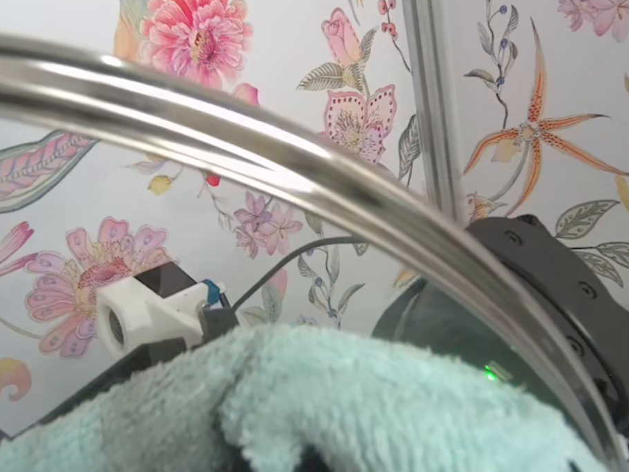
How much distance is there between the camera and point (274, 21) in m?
0.513

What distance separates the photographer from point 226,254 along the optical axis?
551 mm

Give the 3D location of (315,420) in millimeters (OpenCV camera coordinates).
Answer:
(0, 28, 80)

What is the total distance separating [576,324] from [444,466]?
8.9 cm

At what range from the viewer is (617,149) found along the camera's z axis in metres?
0.542

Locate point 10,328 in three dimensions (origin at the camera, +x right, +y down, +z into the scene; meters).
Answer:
(-0.279, 0.078, 0.419)

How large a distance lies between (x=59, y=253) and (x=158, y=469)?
15.96 inches

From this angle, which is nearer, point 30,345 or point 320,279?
point 30,345

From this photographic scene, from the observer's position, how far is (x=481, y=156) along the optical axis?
67.7 cm

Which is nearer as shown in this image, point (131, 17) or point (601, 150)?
point (131, 17)

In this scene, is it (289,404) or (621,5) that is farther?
(621,5)

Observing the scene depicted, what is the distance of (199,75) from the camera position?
47.7 cm

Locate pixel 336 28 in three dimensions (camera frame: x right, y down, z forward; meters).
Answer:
(0.027, -0.243, 0.567)

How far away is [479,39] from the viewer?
1.965 feet

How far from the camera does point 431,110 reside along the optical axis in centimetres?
66.8

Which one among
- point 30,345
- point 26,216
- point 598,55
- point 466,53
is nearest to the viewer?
point 26,216

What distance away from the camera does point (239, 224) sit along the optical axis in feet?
1.808

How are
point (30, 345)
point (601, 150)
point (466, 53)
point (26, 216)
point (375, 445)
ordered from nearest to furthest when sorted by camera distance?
point (375, 445) → point (26, 216) → point (30, 345) → point (601, 150) → point (466, 53)

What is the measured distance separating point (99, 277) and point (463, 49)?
522 mm

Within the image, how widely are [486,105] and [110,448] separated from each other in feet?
2.100

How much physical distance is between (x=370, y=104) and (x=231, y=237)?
0.256 m

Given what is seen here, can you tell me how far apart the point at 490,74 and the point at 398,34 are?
5.12 inches

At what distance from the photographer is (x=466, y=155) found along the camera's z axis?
69.7 centimetres
